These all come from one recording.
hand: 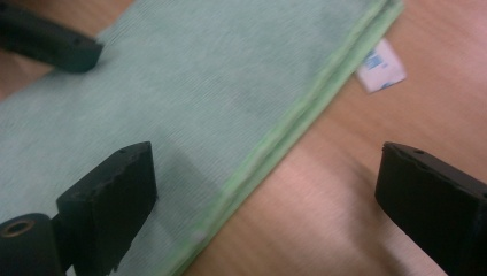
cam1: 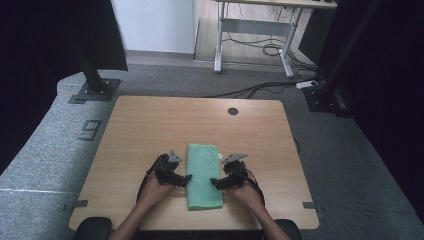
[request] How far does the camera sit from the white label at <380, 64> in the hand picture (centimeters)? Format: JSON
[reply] {"answer_cm": 12.5}
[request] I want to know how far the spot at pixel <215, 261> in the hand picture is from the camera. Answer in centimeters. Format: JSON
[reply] {"answer_cm": 9.6}
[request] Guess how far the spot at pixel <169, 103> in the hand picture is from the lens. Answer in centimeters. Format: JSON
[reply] {"answer_cm": 12.3}
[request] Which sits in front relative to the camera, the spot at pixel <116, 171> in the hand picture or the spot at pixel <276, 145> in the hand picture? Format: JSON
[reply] {"answer": "spot at pixel <116, 171> in the hand picture"}
